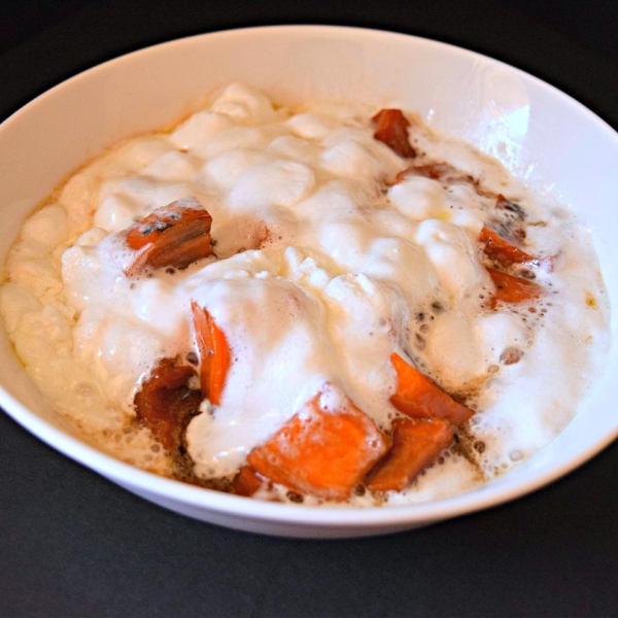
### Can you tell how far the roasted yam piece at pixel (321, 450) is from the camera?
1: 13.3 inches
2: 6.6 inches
1

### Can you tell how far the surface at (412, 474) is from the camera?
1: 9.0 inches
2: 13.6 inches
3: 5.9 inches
2

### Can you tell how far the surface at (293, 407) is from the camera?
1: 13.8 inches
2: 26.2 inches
1

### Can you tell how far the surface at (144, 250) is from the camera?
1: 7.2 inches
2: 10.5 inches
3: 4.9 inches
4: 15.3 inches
4

